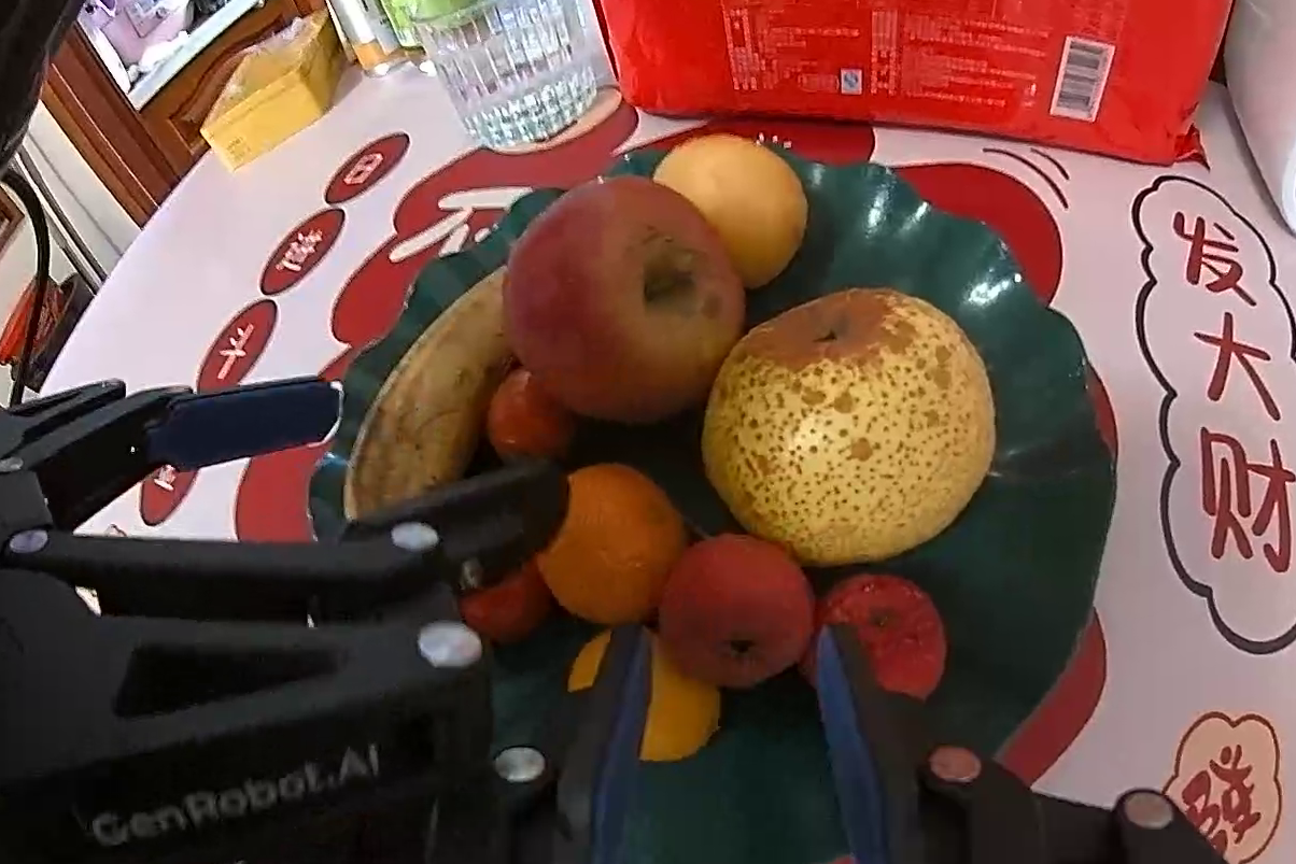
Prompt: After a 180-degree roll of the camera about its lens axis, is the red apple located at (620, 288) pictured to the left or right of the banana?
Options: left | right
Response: left

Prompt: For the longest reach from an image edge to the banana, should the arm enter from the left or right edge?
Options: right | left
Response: right

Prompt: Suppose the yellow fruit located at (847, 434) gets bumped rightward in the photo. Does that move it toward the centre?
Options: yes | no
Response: no

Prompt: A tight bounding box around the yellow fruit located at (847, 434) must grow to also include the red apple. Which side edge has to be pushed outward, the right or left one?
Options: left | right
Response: left

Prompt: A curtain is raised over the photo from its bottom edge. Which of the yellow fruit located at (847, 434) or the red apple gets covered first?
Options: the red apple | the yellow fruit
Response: the yellow fruit

